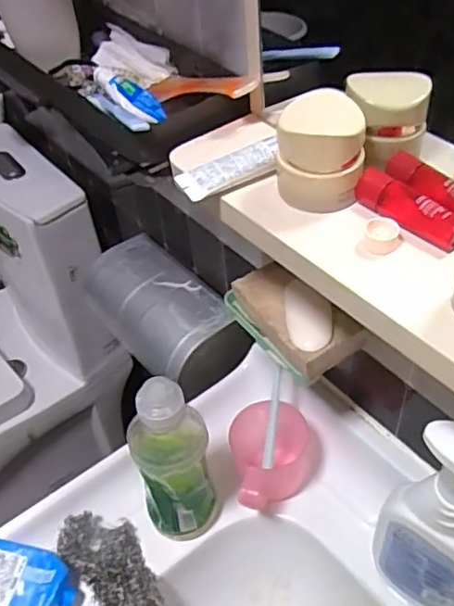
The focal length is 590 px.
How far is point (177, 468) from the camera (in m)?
0.555
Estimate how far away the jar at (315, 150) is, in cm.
43.2
